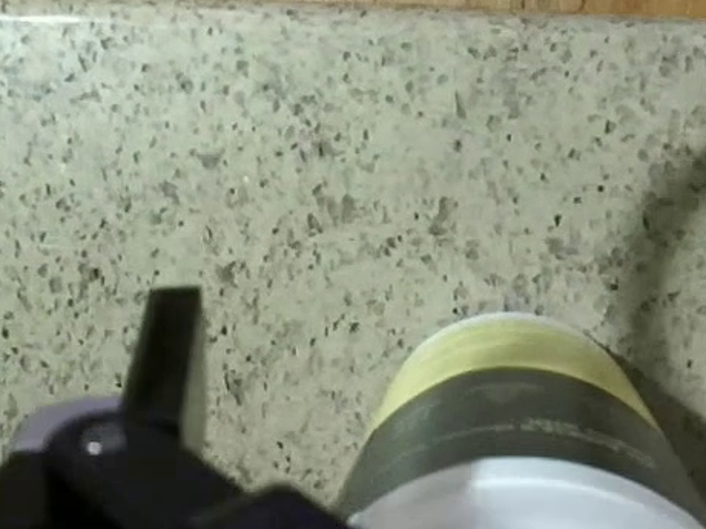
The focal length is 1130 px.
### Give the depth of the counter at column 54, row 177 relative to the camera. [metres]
Approx. 0.381 metres

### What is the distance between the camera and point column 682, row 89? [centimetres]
Approx. 35.6 centimetres

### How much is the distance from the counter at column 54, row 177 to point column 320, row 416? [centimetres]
Approx. 12.2 centimetres

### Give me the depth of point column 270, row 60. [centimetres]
Approx. 37.0 centimetres

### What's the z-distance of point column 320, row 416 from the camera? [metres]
Approx. 0.377 metres

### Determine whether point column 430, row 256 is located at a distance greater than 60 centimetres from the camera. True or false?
False

